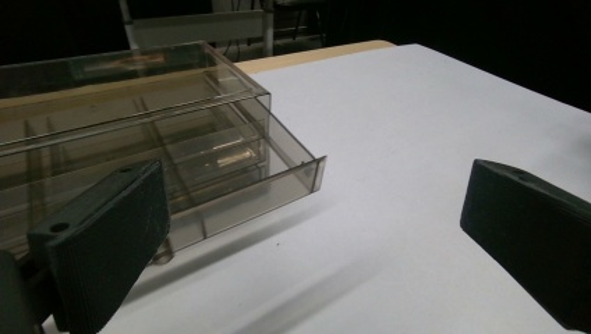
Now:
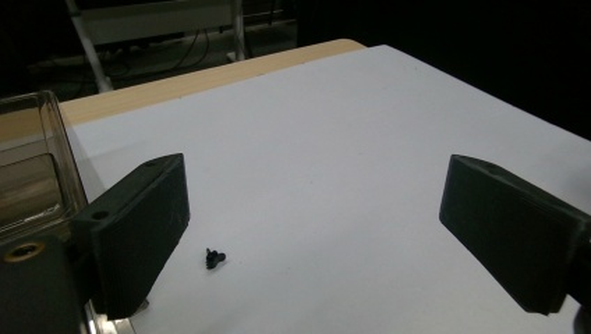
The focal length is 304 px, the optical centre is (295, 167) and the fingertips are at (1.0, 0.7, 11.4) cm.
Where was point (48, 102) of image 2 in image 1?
[208, 47]
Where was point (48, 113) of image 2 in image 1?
[210, 55]
